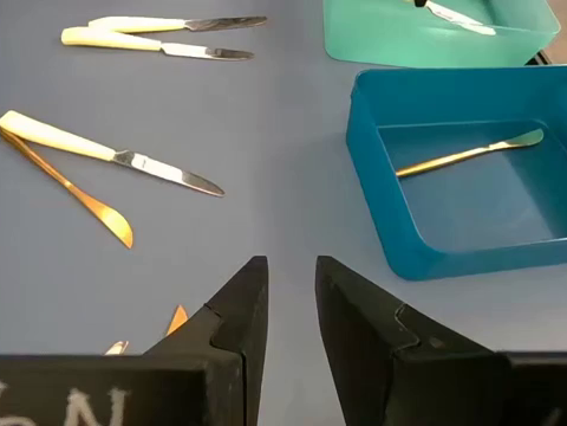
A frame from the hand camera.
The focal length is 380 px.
Range to pixel 100,152? Answer in cm. Roughly is fine. Reply in plain English.
It's roughly 34 centimeters from the lens.
Range to pixel 321,201? Answer in cm. Roughly is fine. Reply in plain English.
Looks like 35 centimeters.
Please tell me the depth of pixel 349,327 as seen from the camera. Answer in cm. Roughly is fine. Reply in plain English.
Roughly 8 centimeters.
From the camera's point of view, is pixel 427,295 more than 10 centimeters away? Return a boolean.
True
What's the distance to pixel 366,297 from the camera position? Answer in cm. Roughly is fine. Reply in plain English.
Looks like 8 centimeters.
Please report the distance between the lens and pixel 321,174. Answer in cm. Roughly is fine. Reply in plain English.
Its depth is about 36 centimeters.
how far away is pixel 134,161 from the camera in this shot
Answer in cm. Roughly is fine. Reply in plain English.
About 34 centimeters from the camera.
Compute the norm of the vector from pixel 349,327 to pixel 134,161. Answer in cm. Roughly is fine. Reply in plain English.
Estimated: 31 centimeters.
